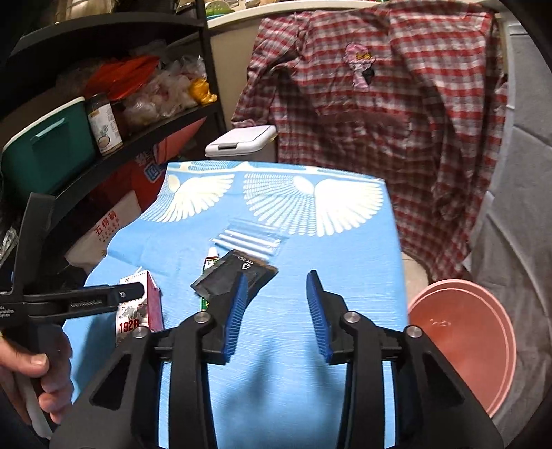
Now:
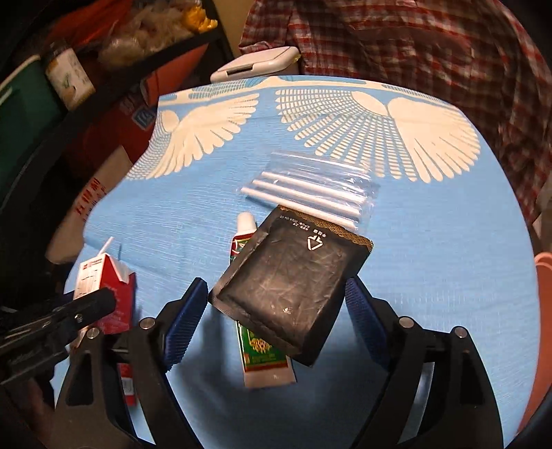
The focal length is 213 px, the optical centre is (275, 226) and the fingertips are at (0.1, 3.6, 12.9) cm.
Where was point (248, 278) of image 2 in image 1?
[212, 278]
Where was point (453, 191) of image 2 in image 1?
[338, 240]
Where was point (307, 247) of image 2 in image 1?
[242, 268]
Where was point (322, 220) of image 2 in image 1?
[252, 257]
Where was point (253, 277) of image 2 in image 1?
[213, 276]
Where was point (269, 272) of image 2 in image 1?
[223, 276]
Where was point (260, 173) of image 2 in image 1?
[224, 230]
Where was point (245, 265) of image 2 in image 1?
[211, 273]
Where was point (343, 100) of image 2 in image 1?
[286, 183]
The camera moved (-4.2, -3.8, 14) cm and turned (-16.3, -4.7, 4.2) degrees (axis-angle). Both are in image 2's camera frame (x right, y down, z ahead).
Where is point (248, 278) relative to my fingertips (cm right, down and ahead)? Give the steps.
Same point in image 1: (212, 278)
Lens distortion: small
With the camera's turn undone = (212, 278) rotated by (16.3, 4.7, -4.2) degrees = (234, 220)
Parallax in y = 220 − 278 = -58 px
Pixels from centre = 220 − 226 = -6 px
Depth = (focal length × move down − pixels from centre × move ahead) ÷ parallax = (213 × (-3.8) − (-6) × 14) ÷ (-58) = (-809.4 − (-84)) ÷ (-58) = -725.4 ÷ (-58) = 12.5 cm
Right of the camera = (x − centre x) × depth ÷ focal length = (248 − 275) × 12.5 ÷ 213 = -1.6 cm
Down from the camera = (y − centre y) × depth ÷ focal length = (278 − 226) × 12.5 ÷ 213 = 3.1 cm
From the fingertips = (right, down, depth) − fingertips = (-1.6, 3.1, 12.5) − (0.1, 3.6, 12.9) = (-1.7, -0.5, -0.4) cm
If I closed now, would that point be between the fingertips? yes
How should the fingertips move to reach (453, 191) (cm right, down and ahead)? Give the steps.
Same point in image 1: (338, 240)
Lens distortion: too large to triangulate
Depth ≈ 13.0 cm
Right of the camera ≈ 14.9 cm
Down from the camera ≈ -3.0 cm
From the fingertips = (right, down, depth) − fingertips = (14.9, -3.0, 13.0) − (0.1, 3.6, 12.9) = (14.8, -6.6, 0.1) cm
If I closed now, would that point be between the fingertips? no
